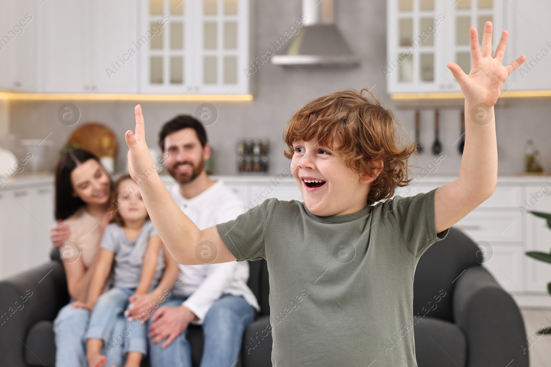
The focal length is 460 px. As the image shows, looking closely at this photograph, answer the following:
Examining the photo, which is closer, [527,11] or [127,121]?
[527,11]

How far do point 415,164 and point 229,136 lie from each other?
297cm

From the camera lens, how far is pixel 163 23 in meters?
3.43

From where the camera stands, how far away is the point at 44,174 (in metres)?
3.65

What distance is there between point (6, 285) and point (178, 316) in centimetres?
62

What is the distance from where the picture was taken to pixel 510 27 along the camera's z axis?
3.13 m

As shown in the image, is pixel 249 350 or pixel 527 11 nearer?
pixel 249 350

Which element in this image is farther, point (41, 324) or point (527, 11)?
point (527, 11)

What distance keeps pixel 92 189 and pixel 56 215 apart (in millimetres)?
193

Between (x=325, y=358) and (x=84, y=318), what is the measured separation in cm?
114

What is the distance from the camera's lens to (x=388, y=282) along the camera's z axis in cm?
75

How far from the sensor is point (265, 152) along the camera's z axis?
3678mm

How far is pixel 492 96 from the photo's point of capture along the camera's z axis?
65 centimetres

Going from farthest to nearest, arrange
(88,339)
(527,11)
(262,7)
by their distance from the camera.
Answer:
(262,7) → (527,11) → (88,339)

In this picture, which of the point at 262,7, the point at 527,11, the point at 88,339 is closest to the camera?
the point at 88,339

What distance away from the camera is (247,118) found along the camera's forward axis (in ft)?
12.4

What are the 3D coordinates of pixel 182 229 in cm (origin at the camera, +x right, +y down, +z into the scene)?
(-15, 7, 73)

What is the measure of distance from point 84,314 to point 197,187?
620mm

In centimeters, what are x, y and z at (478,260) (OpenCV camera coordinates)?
(80, 31, 183)

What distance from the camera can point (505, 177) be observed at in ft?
10.3

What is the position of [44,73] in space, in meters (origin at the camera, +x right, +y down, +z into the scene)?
(-1.75, -0.83, 3.49)

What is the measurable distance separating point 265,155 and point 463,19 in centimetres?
172

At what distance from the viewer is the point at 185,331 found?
1.54 meters
